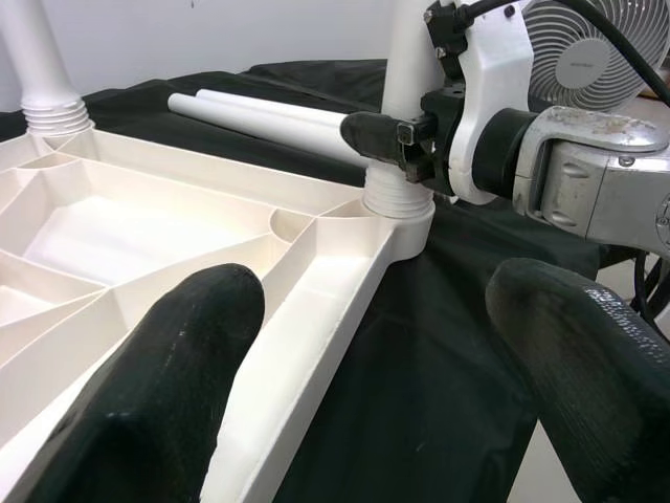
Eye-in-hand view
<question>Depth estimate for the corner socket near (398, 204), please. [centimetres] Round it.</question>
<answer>30 cm.</answer>
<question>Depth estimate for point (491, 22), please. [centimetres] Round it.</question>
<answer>20 cm.</answer>
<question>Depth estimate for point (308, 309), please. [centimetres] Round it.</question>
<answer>27 cm.</answer>
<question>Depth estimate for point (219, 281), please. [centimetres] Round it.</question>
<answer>8 cm.</answer>
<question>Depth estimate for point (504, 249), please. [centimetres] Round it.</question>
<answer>36 cm.</answer>
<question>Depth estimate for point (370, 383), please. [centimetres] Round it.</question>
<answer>24 cm.</answer>
